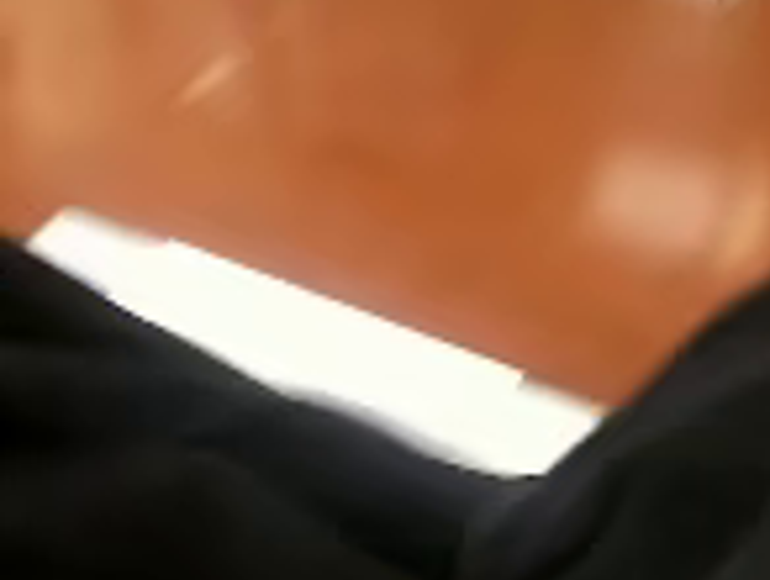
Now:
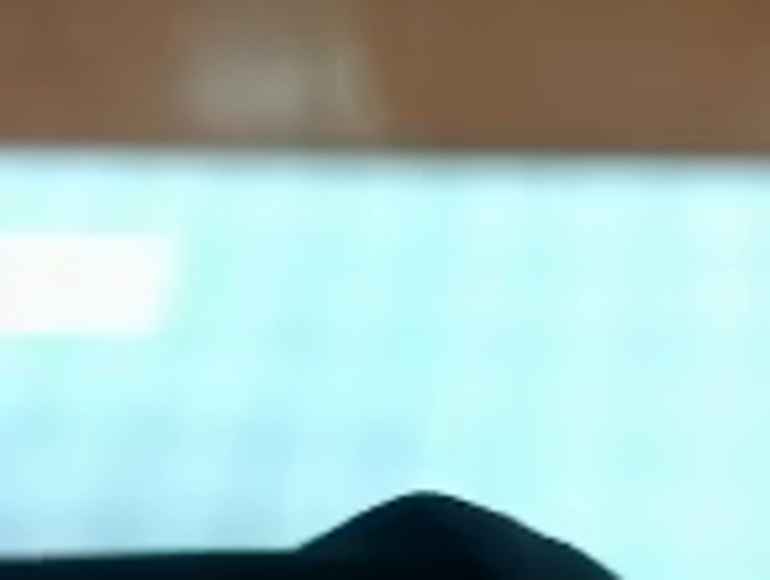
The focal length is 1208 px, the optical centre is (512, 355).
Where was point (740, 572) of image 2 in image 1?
out of view
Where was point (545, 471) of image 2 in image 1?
out of view
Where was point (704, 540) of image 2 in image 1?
out of view
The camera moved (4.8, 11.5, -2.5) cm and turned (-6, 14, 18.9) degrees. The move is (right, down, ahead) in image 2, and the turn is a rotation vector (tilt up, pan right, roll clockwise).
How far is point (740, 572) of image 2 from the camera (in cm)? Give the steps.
Same point in image 1: out of view, so can't triangulate
Depth ≈ 68.0 cm
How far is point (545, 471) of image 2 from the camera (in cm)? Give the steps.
Same point in image 1: out of view, so can't triangulate
Depth ≈ 72.6 cm
